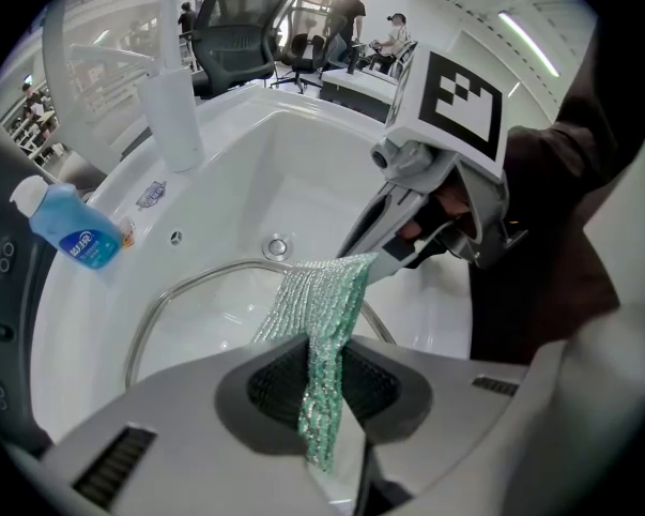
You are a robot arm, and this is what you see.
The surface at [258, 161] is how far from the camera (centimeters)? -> I'd estimate 25.4 centimeters.
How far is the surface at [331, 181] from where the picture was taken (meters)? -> Around 0.327 meters.
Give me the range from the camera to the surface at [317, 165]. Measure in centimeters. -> 30.6 centimeters, roughly.
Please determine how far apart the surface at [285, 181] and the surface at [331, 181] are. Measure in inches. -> ~4.0 inches
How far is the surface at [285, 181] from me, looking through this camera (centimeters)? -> 33.7 centimeters.
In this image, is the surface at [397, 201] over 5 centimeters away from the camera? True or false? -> true
